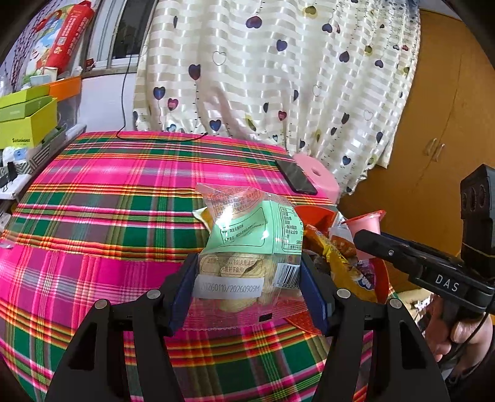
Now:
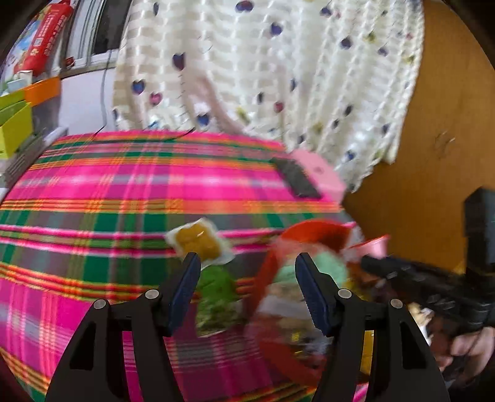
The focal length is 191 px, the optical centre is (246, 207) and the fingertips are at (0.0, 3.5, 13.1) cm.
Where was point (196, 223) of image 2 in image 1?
[217, 205]
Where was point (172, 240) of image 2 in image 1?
[199, 217]
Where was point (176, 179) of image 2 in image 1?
[197, 173]
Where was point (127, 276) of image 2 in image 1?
[163, 242]
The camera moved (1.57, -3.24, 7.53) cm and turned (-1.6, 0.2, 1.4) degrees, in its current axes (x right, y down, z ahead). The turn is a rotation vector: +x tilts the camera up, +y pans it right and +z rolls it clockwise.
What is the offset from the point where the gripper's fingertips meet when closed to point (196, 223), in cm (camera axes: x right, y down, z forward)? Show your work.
In image 1: (217, 205)
Lens distortion: small
Corrected for the turn = (217, 205) rotated by (1.6, -0.2, -1.4) degrees = (216, 200)
Parallax in y = 200 - 223 = -23 px
Pixels from centre = 200 - 207 = -7 px
Depth = (focal length × move down - pixels from centre × move ahead) / parallax = (191 × (-3.24) - (-7) × 7.53) / (-23) = (-618.84 - (-52.71)) / (-23) = -566.13 / (-23) = 24.6 cm
Right of the camera ≈ -6.6 cm
Down from the camera ≈ 2.1 cm
From the fingertips = (right, down, depth) - fingertips = (-6.6, 2.1, 24.6) - (0.0, 3.5, 13.1) = (-6.6, -1.4, 11.5) cm
Would closing now pinch that exact spot? no
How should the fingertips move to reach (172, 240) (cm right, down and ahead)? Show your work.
In image 1: (199, 217)
Lens distortion: too large to triangulate
Depth by eye ≈ 21.7 cm
Right of the camera ≈ -9.0 cm
Down from the camera ≈ 4.0 cm
From the fingertips = (right, down, depth) - fingertips = (-9.0, 4.0, 21.7) - (0.0, 3.5, 13.1) = (-9.0, 0.5, 8.6) cm
Would closing now pinch that exact spot? no
